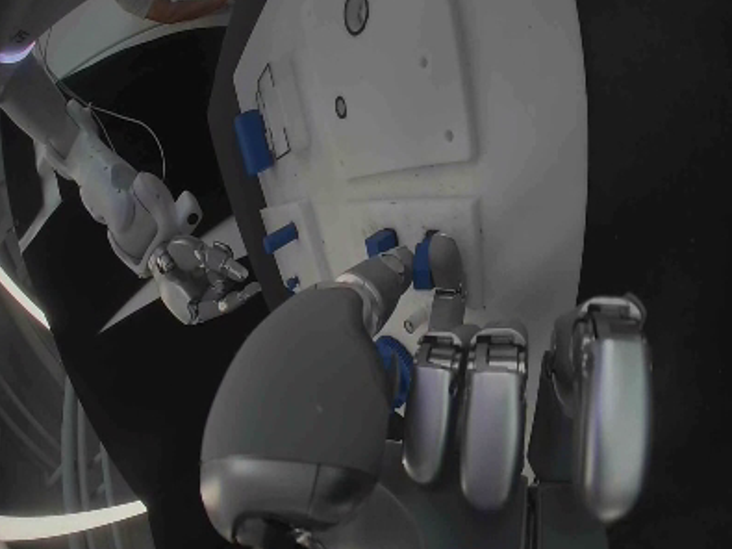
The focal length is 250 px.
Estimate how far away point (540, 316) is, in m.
0.115
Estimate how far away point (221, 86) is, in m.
0.334
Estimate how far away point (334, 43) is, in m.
0.121
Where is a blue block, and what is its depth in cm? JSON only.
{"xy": [251, 127], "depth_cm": 22.7}
